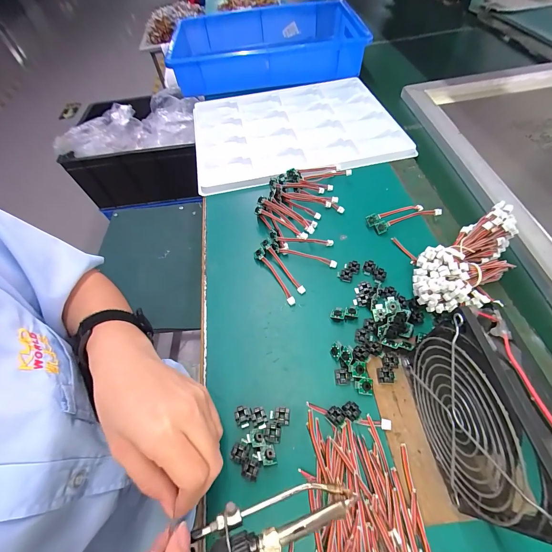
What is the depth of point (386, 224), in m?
0.366
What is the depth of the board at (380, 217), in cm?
38.0
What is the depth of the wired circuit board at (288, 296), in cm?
34.1
